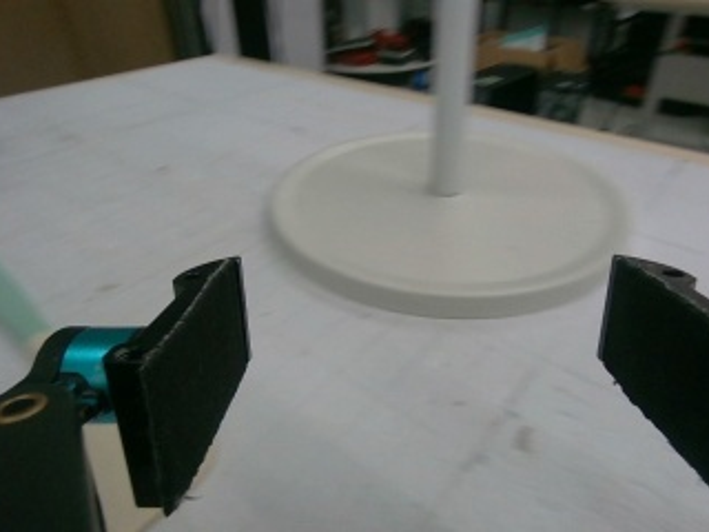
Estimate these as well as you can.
- Q: distance between the point at 424,136 and the point at 586,182? [meters] Answer in JSON.
- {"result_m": 0.126}
- What is the distance between the point at 391,236 and the point at 120,258, measured point to point? [meters] Answer in JSON.
- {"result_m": 0.144}
- Check whether the distance from the camera to the point at 120,258 exceeds 0.1m. Answer in JSON.
- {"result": true}
